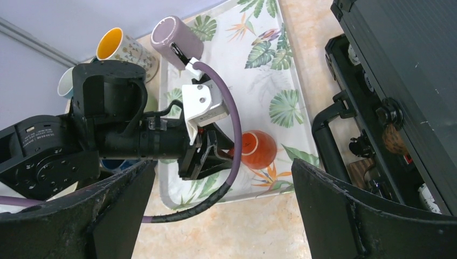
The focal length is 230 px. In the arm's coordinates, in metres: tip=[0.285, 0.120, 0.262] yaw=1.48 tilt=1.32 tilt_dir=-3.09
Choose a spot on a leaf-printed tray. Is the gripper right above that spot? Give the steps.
Leaf-printed tray: pixel (240, 29)
Where the gripper would land: (300, 203)
Error right in the image ≈ -0.081 m
Error up in the image ≈ 0.369 m
Image right, in the arm's axes = (cos(yaw), sin(yaw)) = (cos(1.48), sin(1.48)) = (0.091, 0.996)
Image up, in the arm's axes = (-sin(yaw), cos(yaw)) = (-0.996, 0.091)
Move = error right × image right + error up × image up = -0.081 × (0.091, 0.996) + 0.369 × (-0.996, 0.091) = (-0.375, -0.047) m
New position = tip + move = (0.285, 0.120) + (-0.375, -0.047) = (-0.090, 0.073) m
Length of the move = √((-0.375)² + (-0.047)²) = 0.378 m
Lined up (within 0.02 m)? 0.378 ≥ 0.02, so no
